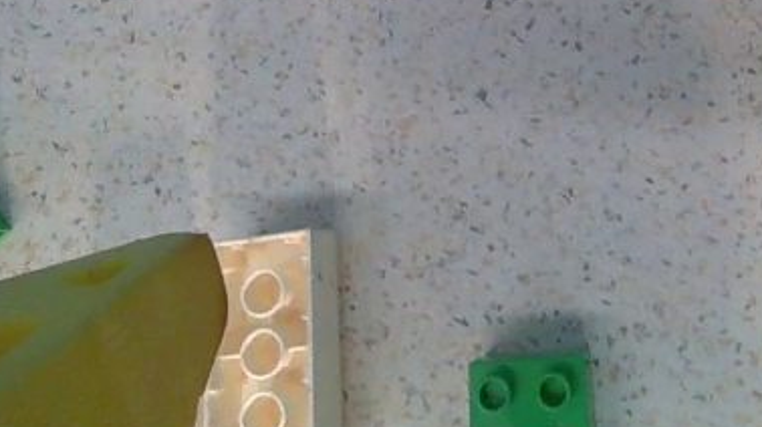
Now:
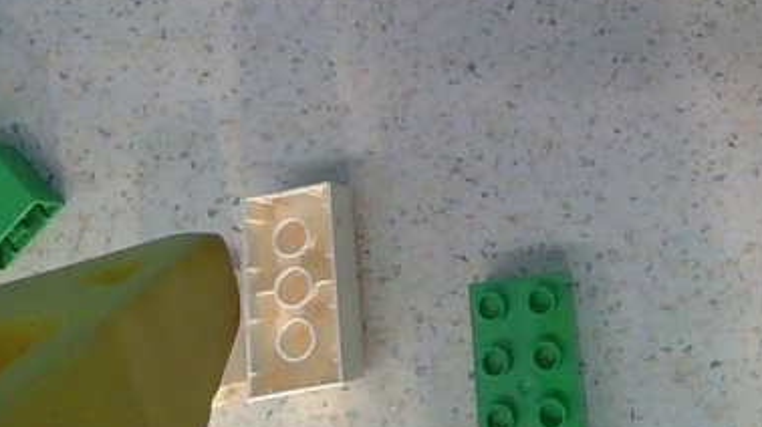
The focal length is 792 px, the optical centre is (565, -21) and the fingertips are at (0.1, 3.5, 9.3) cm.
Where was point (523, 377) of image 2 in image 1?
out of view
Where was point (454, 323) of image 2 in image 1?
[450, 399]
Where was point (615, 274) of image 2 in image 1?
[642, 353]
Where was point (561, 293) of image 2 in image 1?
[578, 380]
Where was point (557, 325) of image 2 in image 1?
[571, 420]
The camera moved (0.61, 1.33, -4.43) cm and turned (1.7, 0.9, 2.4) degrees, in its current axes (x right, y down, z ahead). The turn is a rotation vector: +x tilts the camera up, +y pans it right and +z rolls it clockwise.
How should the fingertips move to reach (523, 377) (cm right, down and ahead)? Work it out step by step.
In image 1: out of view, so can't triangulate
Depth by eye: about 24.0 cm
Right of the camera = (x - centre x) * depth / focal length = (523 - 565) * 24.0 / 792 = -1.3 cm
Down from the camera = (y - centre y) * depth / focal length = (377 - (-21)) * 24.0 / 792 = 12.1 cm
From the fingertips = (right, down, depth) - fingertips = (-1.3, 12.1, 24.0) - (0.1, 3.5, 9.3) = (-1.4, 8.6, 14.7) cm
Between the fingers? no
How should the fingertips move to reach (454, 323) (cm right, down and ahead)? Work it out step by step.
In image 1: (450, 399)
Lens distortion: small
Without the rotation = (450, 399) rotated by (-1.7, -0.9, -2.4) degrees = (454, 435)
Shift in y = 435 - 323 = 112 px
Pixels from centre = 435 - (-21) = 456 px
Depth = (focal length * move down - pixels from centre * move ahead) / shift = (792 * 1.33 - 456 * (-4.43)) / 112 = (1053.36 - (-2020.08)) / 112 = 3073.44 / 112 = 27.4 cm
Right of the camera = (x - centre x) * depth / focal length = (454 - 565) * 27.4 / 792 = -3.8 cm
Down from the camera = (y - centre y) * depth / focal length = (323 - (-21)) * 27.4 / 792 = 11.9 cm
From the fingertips = (right, down, depth) - fingertips = (-3.8, 11.9, 27.4) - (0.1, 3.5, 9.3) = (-3.9, 8.4, 18.1) cm
Between the fingers? no
